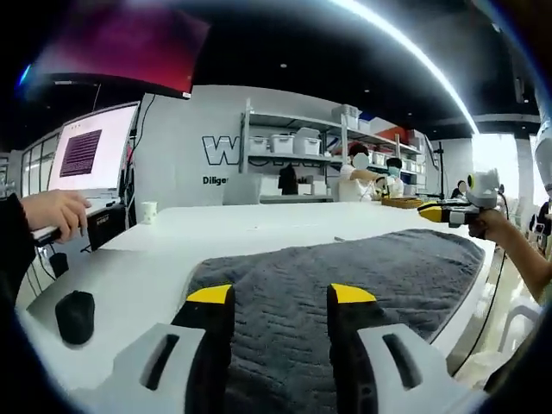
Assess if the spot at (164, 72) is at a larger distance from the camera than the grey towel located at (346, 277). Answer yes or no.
Yes

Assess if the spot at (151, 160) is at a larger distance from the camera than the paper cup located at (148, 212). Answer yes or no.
Yes

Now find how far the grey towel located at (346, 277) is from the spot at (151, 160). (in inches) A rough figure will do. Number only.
112

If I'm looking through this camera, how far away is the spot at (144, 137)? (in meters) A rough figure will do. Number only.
2.04

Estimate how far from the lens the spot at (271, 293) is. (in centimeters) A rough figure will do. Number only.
23

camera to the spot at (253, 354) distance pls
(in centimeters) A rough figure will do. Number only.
12

